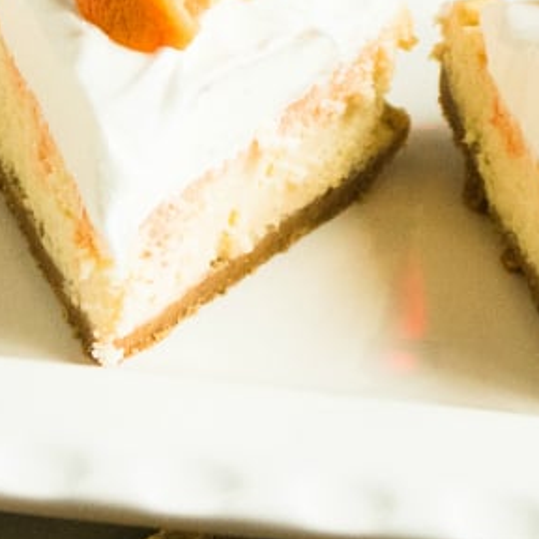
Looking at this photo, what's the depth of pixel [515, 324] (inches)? 20.1 in
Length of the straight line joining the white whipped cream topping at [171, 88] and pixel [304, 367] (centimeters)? 5.7 cm
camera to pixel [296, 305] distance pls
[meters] 0.511 m
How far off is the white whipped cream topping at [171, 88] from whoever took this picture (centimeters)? 48.7 cm
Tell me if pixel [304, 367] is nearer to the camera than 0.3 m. No
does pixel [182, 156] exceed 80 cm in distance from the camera No
